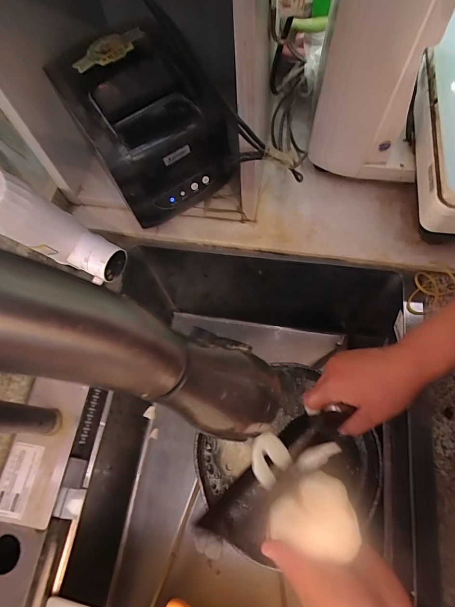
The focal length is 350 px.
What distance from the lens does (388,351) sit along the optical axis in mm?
340

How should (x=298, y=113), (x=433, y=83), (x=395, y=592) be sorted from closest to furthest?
(x=395, y=592)
(x=433, y=83)
(x=298, y=113)

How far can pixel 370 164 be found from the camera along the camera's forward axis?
0.445 m

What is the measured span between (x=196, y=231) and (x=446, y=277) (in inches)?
12.98

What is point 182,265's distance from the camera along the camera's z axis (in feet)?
1.731

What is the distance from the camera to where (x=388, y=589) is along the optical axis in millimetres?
283

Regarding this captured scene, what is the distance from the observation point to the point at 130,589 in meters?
0.507

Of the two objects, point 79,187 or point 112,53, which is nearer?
point 112,53

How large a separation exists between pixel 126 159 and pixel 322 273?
288 millimetres

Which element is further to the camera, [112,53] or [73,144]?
[73,144]

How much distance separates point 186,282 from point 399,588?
45.2cm

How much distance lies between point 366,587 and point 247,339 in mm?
435

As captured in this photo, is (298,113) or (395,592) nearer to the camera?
(395,592)

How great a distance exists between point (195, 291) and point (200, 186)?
21.9cm

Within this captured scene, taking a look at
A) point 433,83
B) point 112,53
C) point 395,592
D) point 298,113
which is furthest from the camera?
point 298,113

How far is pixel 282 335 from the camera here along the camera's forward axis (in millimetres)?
668

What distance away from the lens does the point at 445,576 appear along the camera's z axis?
1.091 ft

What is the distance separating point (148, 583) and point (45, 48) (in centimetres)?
71.8

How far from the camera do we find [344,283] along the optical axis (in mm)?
498

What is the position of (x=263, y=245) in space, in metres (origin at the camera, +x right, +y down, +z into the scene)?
(0.049, -0.078, 0.465)

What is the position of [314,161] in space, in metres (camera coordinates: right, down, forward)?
(0.122, -0.198, 0.485)

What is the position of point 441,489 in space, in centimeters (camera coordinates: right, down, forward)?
(22.0, 19.1, 35.8)

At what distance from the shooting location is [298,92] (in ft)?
1.734
